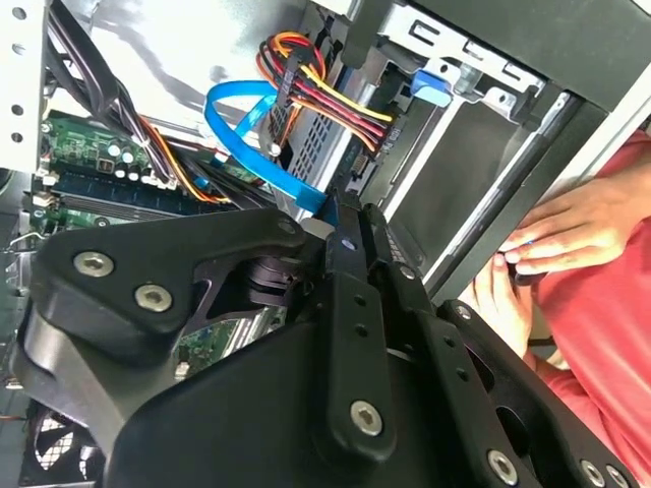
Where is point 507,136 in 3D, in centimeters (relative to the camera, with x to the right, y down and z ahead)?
(10.1, -5.7, 22.0)

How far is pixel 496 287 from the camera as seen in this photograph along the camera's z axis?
491mm

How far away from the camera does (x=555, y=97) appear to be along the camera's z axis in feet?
0.576

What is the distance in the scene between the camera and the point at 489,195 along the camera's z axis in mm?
206

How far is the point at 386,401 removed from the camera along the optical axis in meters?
0.070

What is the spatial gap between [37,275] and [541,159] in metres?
0.201

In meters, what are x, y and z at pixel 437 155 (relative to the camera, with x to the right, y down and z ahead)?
(0.078, -0.059, 0.276)

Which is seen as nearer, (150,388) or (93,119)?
(150,388)

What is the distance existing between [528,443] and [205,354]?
39.9 centimetres

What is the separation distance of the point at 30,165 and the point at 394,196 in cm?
15.6

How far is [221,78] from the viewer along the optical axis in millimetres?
299

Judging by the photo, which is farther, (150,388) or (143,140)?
(143,140)

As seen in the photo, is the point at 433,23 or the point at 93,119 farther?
the point at 93,119

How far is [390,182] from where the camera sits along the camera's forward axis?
0.667 feet

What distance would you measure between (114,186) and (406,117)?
0.227m

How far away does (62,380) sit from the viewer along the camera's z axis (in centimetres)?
7.1

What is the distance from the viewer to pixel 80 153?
28.7 cm
